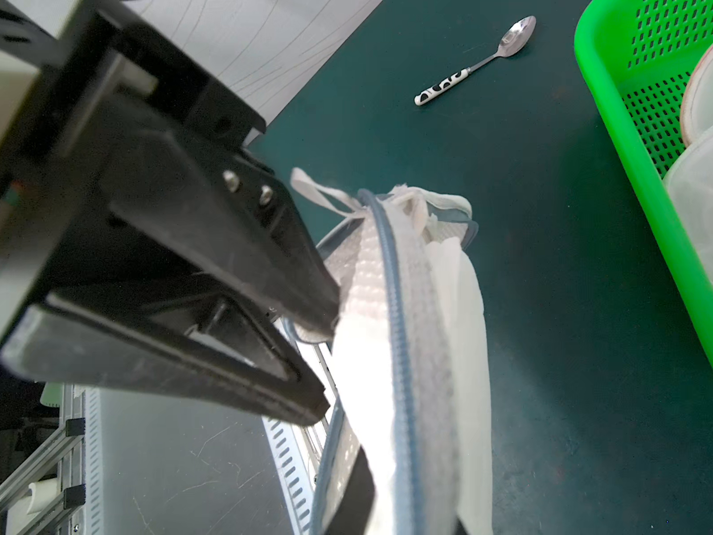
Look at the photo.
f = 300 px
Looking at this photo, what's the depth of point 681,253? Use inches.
6.9 inches.

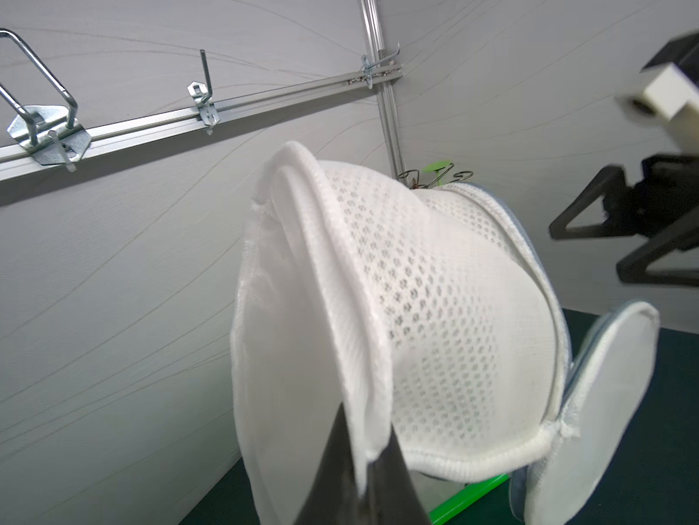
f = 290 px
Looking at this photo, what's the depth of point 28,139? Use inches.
12.6 inches.

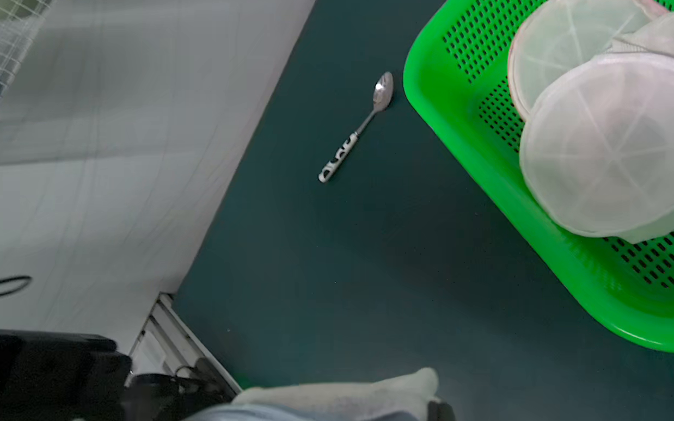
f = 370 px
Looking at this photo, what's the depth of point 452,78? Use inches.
16.4 inches.

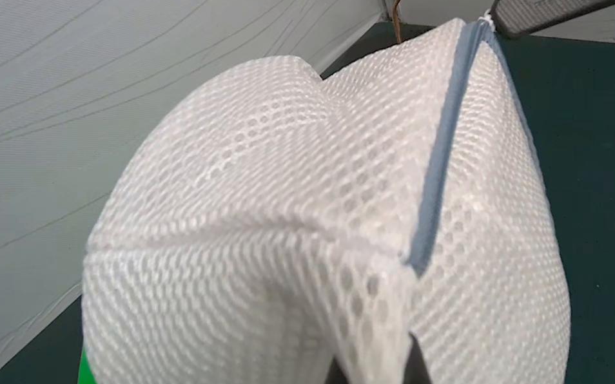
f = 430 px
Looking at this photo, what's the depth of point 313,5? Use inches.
30.1 inches.

